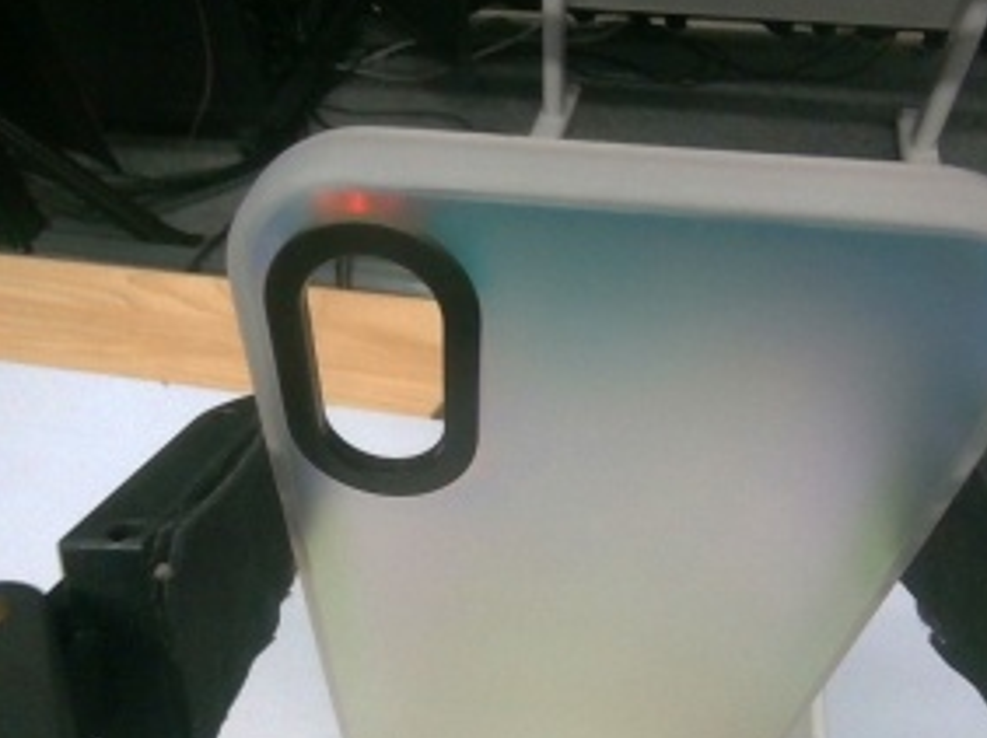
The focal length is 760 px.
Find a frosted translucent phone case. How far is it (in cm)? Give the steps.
Location: (649, 501)
Endpoints: (273, 465), (948, 500)
Size in the image = √((948 − 273)² + (500 − 465)²) = 676 px
Actual size ≈ 6.5 cm
Depth = focal length × actual size ÷ size in the image = 760 × 6.5 ÷ 676 = 7.3 cm
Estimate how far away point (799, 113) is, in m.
1.68
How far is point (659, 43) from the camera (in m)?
1.91
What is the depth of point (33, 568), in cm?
30.6
